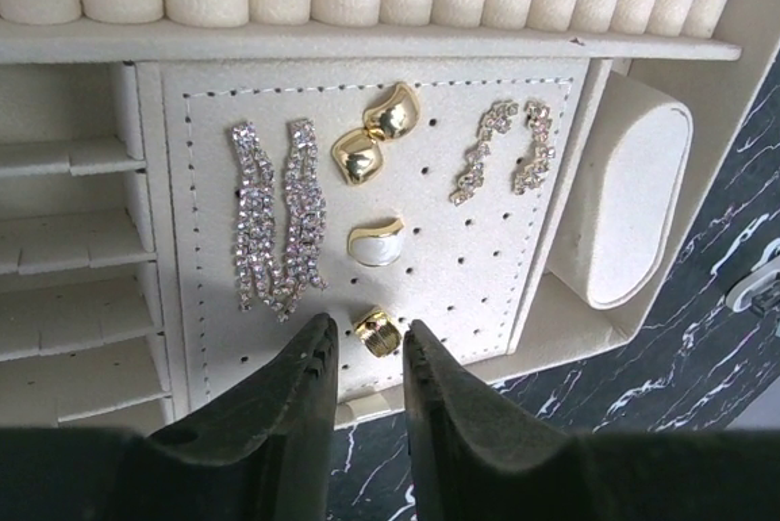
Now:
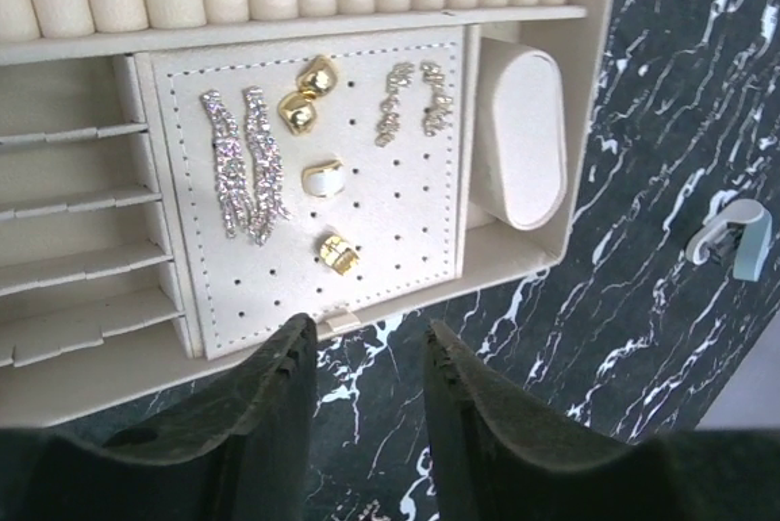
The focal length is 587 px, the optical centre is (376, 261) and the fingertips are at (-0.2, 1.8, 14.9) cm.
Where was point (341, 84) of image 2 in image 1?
[421, 123]
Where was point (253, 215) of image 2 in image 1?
[277, 284]
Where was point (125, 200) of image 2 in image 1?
[103, 260]
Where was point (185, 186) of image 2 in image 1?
[191, 244]
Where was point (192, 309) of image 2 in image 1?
[182, 390]
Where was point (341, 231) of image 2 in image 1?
[384, 302]
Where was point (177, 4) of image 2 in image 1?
out of view
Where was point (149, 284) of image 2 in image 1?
[126, 360]
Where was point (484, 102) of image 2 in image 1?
[595, 159]
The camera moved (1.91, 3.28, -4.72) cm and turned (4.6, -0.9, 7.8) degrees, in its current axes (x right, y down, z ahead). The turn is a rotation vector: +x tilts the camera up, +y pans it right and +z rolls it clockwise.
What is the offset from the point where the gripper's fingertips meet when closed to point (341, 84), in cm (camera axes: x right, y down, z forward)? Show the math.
Same point in image 1: (421, 123)
Lens distortion: small
Corrected for the turn = (421, 123) rotated by (-4.6, 0.9, -7.8) degrees = (414, 166)
Disparity in y = 166 - 84 = 82 px
Pixels from centre = 166 - 261 = -95 px
Depth = (focal length * move down - pixels from centre * move ahead) / disparity = (587 * 3.28 - (-95) * (-4.72)) / 82 = (1925.36 - 448.4) / 82 = 1476.96 / 82 = 18.0 cm
Right of the camera = (x - centre x) * depth / focal length = (341 - 376) * 18.0 / 587 = -1.1 cm
Down from the camera = (y - centre y) * depth / focal length = (84 - 261) * 18.0 / 587 = -5.4 cm
From the fingertips = (right, down, depth) - fingertips = (-1.1, -5.4, 18.0) - (-0.2, 1.8, 14.9) = (-0.9, -7.2, 3.1) cm
Between the fingers? no
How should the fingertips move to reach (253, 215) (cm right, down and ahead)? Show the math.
Same point in image 1: (277, 284)
Lens distortion: small
Corrected for the turn = (277, 284) rotated by (-4.6, 0.9, -7.8) degrees = (293, 344)
Disparity in y = 344 - 215 = 129 px
Pixels from centre = 344 - 261 = 83 px
Depth = (focal length * move down - pixels from centre * move ahead) / disparity = (587 * 3.28 - 83 * (-4.72)) / 129 = (1925.36 - (-391.76)) / 129 = 2317.12 / 129 = 18.0 cm
Right of the camera = (x - centre x) * depth / focal length = (253 - 376) * 18.0 / 587 = -3.8 cm
Down from the camera = (y - centre y) * depth / focal length = (215 - 261) * 18.0 / 587 = -1.4 cm
From the fingertips = (right, down, depth) - fingertips = (-3.8, -1.4, 18.0) - (-0.2, 1.8, 14.9) = (-3.6, -3.2, 3.1) cm
Between the fingers? no
